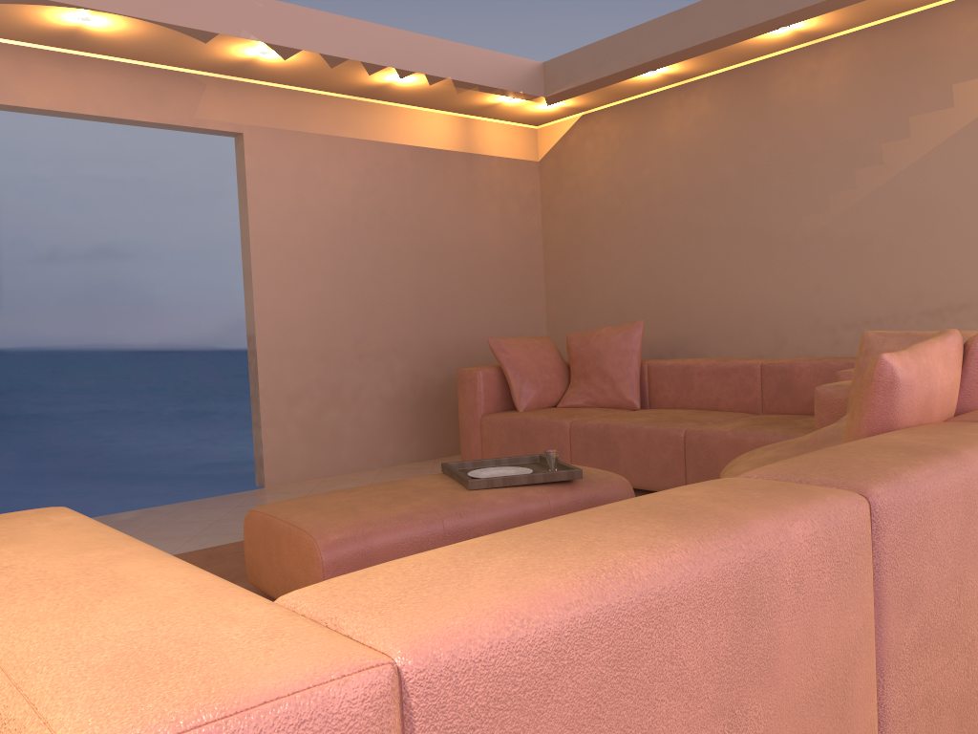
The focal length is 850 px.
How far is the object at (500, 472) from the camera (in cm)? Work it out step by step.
Edges: (467, 474), (531, 468)
True size ≈ 23.6 cm
Size in the image = √((531 − 467)² + (474 − 468)²) = 64 px
Distance = focal length × true size ÷ size in the image = 850 × 23.6 ÷ 64 = 313.4 cm
